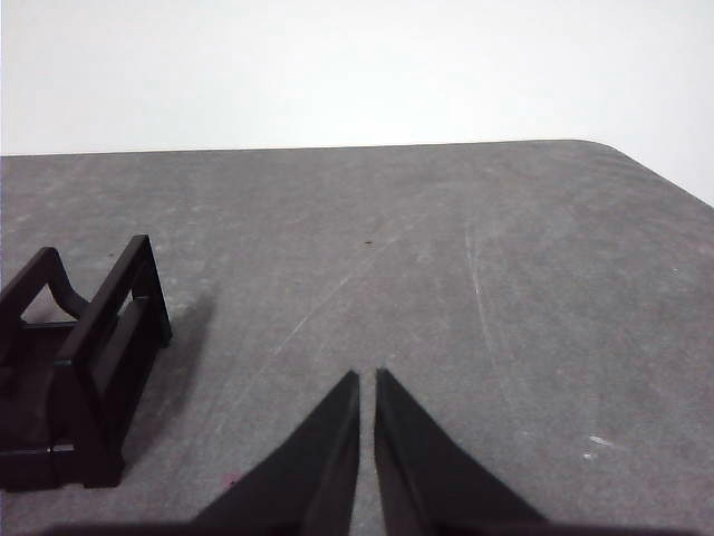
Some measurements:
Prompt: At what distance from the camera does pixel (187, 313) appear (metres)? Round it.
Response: The distance between the lens and pixel (187, 313) is 0.37 metres.

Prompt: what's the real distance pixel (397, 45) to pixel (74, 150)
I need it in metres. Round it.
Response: Going straight from pixel (397, 45) to pixel (74, 150) covers 0.45 metres.

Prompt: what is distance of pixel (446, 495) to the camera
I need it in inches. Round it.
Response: Pixel (446, 495) sits 3 inches from the camera.

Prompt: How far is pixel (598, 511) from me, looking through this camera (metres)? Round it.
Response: From where the picture was taken, pixel (598, 511) is about 0.23 metres away.

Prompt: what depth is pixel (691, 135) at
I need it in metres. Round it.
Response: From where the picture was taken, pixel (691, 135) is about 0.73 metres away.

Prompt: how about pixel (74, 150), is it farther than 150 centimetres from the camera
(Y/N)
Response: N.

